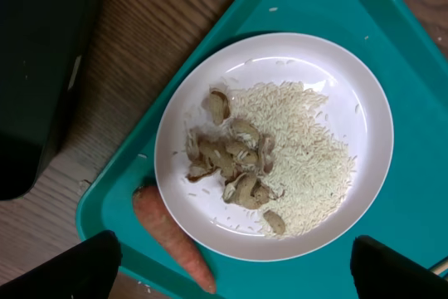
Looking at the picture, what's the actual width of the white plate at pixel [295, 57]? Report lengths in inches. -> 7.2
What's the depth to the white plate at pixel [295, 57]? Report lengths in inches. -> 7.7
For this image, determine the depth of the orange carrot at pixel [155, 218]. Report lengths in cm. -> 20.3
